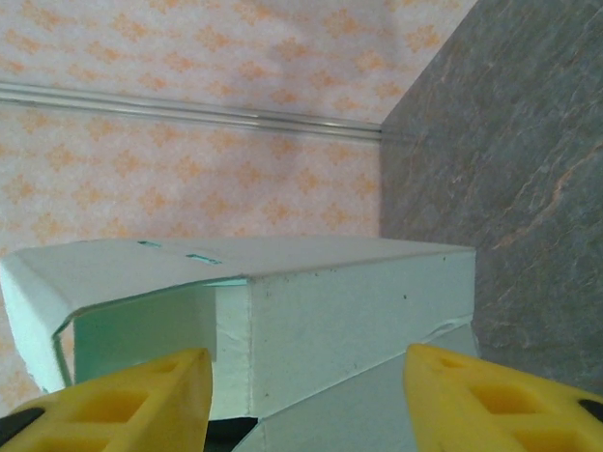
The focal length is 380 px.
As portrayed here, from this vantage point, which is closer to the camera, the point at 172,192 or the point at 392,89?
the point at 392,89

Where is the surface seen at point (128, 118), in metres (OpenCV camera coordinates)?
(-0.355, -0.221, 0.768)

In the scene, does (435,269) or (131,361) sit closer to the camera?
(131,361)

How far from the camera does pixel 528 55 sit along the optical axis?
0.37 metres

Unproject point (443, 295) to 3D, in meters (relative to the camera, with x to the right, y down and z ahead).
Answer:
(0.067, 0.033, 0.178)

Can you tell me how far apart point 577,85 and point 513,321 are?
0.720ft

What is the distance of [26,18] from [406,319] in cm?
69.4

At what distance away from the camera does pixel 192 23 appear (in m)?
0.54

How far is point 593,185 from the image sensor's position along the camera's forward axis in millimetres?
287

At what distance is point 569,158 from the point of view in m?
0.31

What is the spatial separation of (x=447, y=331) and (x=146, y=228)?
67.0cm

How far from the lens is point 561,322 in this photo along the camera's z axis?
0.31 metres

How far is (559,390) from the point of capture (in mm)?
67

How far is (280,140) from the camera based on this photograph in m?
0.81

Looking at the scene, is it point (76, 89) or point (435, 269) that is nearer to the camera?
point (435, 269)

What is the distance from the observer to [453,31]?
521mm

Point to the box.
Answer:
(349, 322)

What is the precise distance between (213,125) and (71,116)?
0.28 metres
